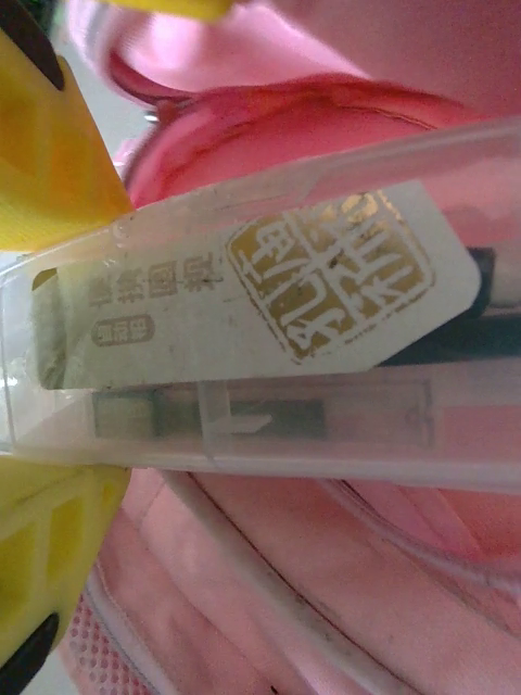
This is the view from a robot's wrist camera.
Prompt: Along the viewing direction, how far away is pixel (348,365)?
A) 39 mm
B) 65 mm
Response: B) 65 mm

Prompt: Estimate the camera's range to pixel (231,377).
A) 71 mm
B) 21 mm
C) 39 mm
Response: A) 71 mm

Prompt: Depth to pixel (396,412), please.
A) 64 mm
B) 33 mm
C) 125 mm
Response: A) 64 mm

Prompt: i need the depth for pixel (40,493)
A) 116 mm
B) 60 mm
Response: B) 60 mm

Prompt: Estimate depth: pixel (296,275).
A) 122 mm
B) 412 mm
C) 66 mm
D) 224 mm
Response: C) 66 mm

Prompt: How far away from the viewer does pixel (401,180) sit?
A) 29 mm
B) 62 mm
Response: B) 62 mm

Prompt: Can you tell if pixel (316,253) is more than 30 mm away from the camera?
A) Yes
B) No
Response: A) Yes

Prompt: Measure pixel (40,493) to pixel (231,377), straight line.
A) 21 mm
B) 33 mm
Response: B) 33 mm

